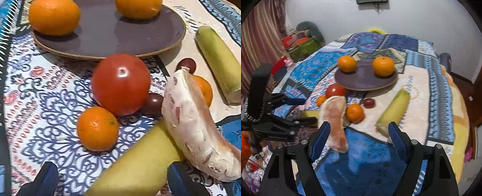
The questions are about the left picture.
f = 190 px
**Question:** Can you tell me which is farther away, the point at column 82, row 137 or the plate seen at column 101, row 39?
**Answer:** the plate seen at column 101, row 39

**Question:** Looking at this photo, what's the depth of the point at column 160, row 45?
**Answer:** 19.6 centimeters

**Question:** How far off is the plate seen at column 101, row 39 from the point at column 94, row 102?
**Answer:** 8.9 centimeters

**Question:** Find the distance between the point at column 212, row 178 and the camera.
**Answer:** 13.2 centimeters

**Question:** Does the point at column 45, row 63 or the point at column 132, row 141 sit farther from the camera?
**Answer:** the point at column 45, row 63

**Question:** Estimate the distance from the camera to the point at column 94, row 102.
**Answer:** 16.9 centimeters

